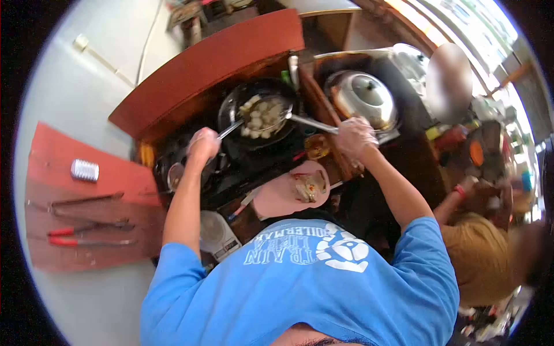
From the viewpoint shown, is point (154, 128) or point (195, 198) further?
point (154, 128)

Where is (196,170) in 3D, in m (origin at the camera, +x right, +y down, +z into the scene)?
(-0.230, -0.021, 0.413)

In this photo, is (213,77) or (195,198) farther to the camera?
(213,77)

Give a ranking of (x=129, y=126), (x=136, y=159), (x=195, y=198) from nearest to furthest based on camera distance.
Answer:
(x=195, y=198) → (x=129, y=126) → (x=136, y=159)

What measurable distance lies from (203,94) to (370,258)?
0.783 meters

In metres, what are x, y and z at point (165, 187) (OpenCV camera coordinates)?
(-0.533, 0.039, 0.651)

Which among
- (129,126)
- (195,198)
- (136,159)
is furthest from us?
(136,159)

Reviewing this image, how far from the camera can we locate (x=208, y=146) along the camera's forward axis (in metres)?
0.444

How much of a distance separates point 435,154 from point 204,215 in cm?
112.7

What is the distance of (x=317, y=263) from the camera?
26.2 centimetres

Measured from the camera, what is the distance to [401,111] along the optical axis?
25.44 inches

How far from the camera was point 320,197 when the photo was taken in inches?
30.26

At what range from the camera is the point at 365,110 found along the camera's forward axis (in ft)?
2.110

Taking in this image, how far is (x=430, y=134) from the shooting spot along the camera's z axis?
25.13 inches

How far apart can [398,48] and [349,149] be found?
884 millimetres

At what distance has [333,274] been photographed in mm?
228

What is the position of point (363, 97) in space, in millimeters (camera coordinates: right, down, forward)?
(289, -303, 569)

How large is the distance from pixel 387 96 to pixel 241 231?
2.813 feet

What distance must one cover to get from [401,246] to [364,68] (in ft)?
2.203

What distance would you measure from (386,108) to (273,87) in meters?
0.465

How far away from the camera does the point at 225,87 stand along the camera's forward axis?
0.627 metres

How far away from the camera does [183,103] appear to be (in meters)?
0.618
